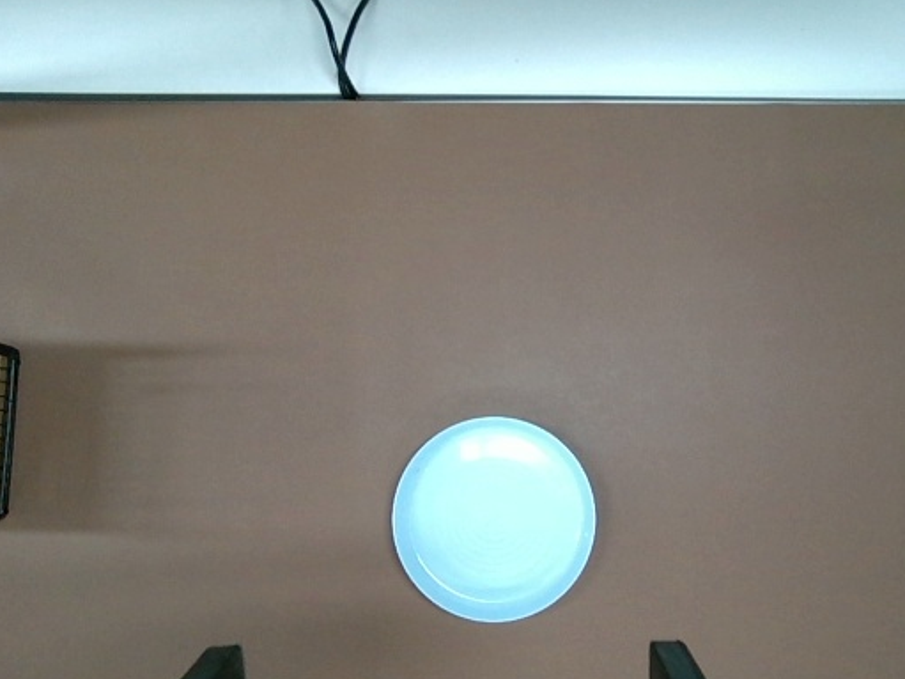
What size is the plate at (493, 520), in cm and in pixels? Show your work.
Real span ≈ 18.6 cm
Edges: (494, 417), (494, 621)
Span in the image = 621 - 417 = 204 px
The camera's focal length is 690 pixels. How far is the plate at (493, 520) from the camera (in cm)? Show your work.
Depth = focal length × real span / span in the image = 690 × 18.6 / 204 = 62.9 cm
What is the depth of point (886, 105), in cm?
68.3
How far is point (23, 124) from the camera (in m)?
0.649
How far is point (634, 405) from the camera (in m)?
0.650
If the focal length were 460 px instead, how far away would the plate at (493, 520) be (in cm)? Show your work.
Depth = focal length × real span / span in the image = 460 × 18.6 / 204 = 41.9 cm
